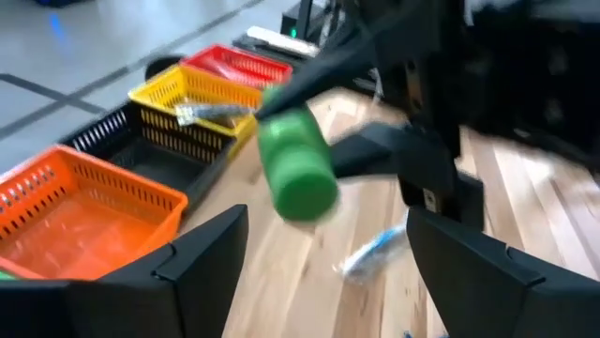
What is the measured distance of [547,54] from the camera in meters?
0.113

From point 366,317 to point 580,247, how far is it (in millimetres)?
346

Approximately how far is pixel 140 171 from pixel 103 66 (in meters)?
2.282

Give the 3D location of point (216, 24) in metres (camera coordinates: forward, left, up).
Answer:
(3.089, 0.877, 1.501)

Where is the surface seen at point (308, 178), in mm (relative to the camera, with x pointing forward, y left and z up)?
(96, -2, -2)

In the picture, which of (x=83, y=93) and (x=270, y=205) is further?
(x=83, y=93)

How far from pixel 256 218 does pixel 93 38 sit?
286.4cm

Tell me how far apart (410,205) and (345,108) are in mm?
386

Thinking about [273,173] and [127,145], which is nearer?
[273,173]

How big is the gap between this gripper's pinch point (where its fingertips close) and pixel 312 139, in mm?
32

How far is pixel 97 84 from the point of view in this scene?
197.9 centimetres

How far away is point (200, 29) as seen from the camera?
9.656 feet

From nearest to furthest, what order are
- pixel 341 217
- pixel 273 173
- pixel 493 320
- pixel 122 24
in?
1. pixel 493 320
2. pixel 273 173
3. pixel 341 217
4. pixel 122 24

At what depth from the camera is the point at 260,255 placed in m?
0.320

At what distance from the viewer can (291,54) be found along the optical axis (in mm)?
695

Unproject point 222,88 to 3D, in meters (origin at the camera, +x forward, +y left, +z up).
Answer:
(0.461, 0.120, 0.126)

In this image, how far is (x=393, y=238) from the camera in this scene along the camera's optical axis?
36.7 centimetres

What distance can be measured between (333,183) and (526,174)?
0.568 m

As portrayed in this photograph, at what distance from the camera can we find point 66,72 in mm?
2002

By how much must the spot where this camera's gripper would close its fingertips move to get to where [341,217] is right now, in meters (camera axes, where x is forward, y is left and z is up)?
(0.269, -0.039, -0.037)

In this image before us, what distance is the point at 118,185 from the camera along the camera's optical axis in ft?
0.990

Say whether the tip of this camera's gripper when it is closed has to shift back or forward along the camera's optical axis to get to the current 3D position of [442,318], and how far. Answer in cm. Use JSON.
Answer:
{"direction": "back", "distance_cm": 2.3}

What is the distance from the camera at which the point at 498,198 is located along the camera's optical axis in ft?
1.505

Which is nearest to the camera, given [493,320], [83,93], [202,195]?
[493,320]

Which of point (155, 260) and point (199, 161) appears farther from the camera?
point (199, 161)

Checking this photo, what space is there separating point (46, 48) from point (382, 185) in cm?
279.2

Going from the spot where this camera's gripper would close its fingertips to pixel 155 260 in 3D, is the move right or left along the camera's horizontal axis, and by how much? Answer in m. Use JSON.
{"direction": "left", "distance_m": 0.043}
